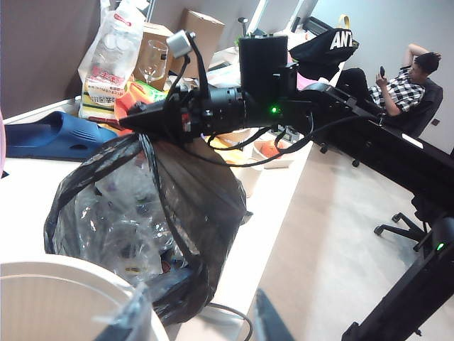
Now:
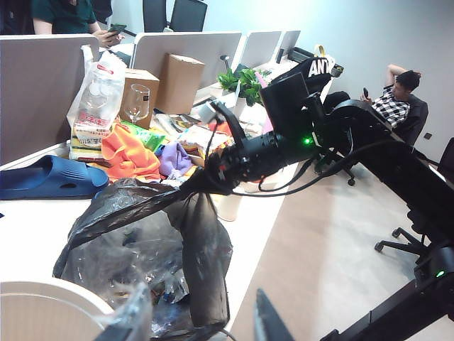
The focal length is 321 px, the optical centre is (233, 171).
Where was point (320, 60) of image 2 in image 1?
[344, 31]
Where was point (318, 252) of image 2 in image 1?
[319, 231]
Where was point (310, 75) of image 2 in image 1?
[332, 47]
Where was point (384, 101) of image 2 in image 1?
[399, 83]
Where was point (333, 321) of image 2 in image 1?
[329, 300]
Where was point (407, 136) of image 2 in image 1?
[418, 122]
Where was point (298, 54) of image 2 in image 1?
[314, 24]
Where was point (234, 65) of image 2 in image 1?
[251, 29]
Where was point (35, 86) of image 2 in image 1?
[46, 32]
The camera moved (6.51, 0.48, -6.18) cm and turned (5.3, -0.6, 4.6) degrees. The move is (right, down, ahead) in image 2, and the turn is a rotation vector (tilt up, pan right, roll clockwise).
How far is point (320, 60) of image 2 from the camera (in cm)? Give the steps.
Match in image 1: (344, 31)
Lens distortion: small
Without the rotation = (344, 31) rotated by (-5.3, 0.6, -4.6) degrees = (334, 56)
Parallax in x = 334 − 320 = 14 px
Pixels from centre = 334 − 233 = 101 px
Depth = (focal length × move right − pixels from centre × move ahead) / parallax = (321 × 6.51 − 101 × (-6.18)) / 14 = (2089.71 − (-624.18)) / 14 = 2713.89 / 14 = 193.8 cm
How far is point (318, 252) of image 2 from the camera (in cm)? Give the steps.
Match in image 1: (319, 231)
Lens distortion: small
Without the rotation = (319, 231) rotated by (-5.3, 0.6, -4.6) degrees = (330, 255)
Parallax in x = 330 − 318 = 12 px
Pixels from centre = 330 − 233 = 97 px
Depth = (focal length × move right − pixels from centre × move ahead) / parallax = (321 × 6.51 − 97 × (-6.18)) / 12 = (2089.71 − (-599.46)) / 12 = 2689.17 / 12 = 224.1 cm
